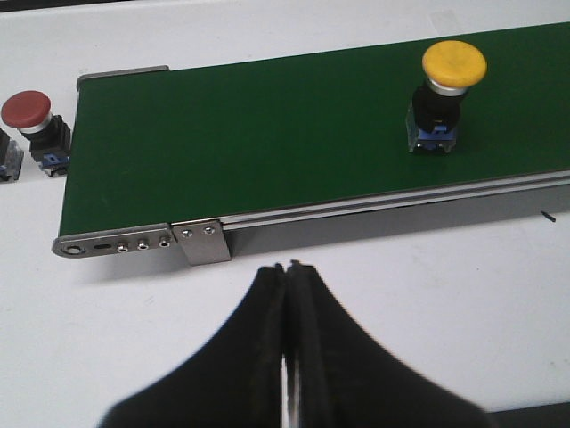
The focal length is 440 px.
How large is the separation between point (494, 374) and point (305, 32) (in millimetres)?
391

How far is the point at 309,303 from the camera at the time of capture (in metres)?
0.095

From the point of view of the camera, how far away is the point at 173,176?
0.324m

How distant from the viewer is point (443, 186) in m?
0.314

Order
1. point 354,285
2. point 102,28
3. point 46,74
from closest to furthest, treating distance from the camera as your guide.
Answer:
1. point 354,285
2. point 46,74
3. point 102,28

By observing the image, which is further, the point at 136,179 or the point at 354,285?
the point at 354,285

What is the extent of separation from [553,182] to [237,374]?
0.335m

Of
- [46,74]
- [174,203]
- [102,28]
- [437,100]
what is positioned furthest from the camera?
[102,28]

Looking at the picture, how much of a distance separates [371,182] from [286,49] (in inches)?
9.56

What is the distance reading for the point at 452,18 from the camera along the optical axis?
0.515 metres

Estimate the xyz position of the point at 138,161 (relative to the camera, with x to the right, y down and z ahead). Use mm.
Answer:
(-111, -24, 332)

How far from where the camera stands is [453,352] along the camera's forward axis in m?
0.323

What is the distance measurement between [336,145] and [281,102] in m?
0.062

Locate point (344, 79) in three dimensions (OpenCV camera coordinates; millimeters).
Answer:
(49, -97, 370)

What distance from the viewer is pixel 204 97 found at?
364 mm

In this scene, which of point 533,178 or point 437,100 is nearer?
point 437,100

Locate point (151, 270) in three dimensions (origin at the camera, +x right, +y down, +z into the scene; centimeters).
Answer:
(-11.0, 6.3, 36.1)

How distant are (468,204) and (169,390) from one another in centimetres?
37.0

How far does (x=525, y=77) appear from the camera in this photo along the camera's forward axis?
0.367m

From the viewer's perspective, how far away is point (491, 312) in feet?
1.107

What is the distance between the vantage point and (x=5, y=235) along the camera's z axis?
38.2cm

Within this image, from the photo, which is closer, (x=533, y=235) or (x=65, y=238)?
(x=65, y=238)

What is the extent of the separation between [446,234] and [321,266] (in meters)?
0.110
